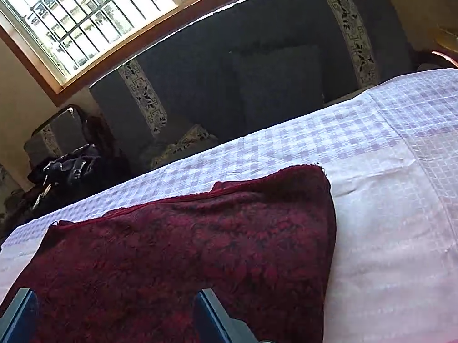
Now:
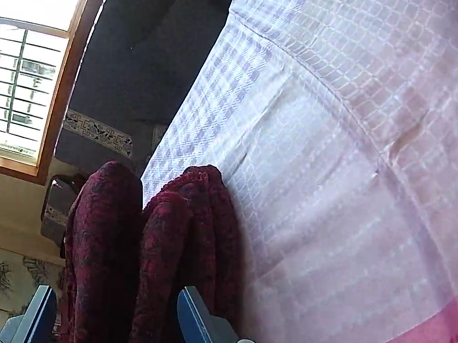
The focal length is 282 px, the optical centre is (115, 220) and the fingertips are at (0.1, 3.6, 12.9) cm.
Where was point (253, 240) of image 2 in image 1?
[348, 248]
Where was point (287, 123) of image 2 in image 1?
[395, 191]
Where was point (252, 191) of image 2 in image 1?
[353, 216]
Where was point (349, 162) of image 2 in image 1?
[432, 236]
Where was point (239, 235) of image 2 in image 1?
[333, 241]
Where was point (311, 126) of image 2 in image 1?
[413, 203]
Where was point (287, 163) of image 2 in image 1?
[389, 214]
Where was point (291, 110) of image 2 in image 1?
[400, 185]
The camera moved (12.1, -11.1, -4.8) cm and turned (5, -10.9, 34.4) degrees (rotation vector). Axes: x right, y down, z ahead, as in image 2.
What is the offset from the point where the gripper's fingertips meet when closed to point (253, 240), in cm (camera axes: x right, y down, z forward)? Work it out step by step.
Match in image 1: (348, 248)
Lens distortion: too large to triangulate
Depth by eye ≈ 20.2 cm
Right of the camera ≈ 10.7 cm
Down from the camera ≈ 1.5 cm
From the fingertips = (right, down, depth) - fingertips = (10.7, 1.5, 20.2) - (0.1, 3.6, 12.9) = (10.6, -2.1, 7.3) cm
If I closed now, would that point be between the fingertips? no
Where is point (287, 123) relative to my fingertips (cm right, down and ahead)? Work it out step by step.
Match in image 1: (395, 191)
Lens distortion: too large to triangulate
Depth by eye ≈ 18.6 cm
Right of the camera ≈ 13.8 cm
Down from the camera ≈ -7.8 cm
From the fingertips = (right, down, depth) - fingertips = (13.8, -7.8, 18.6) - (0.1, 3.6, 12.9) = (13.7, -11.4, 5.7) cm
If I closed now, would that point be between the fingertips? no
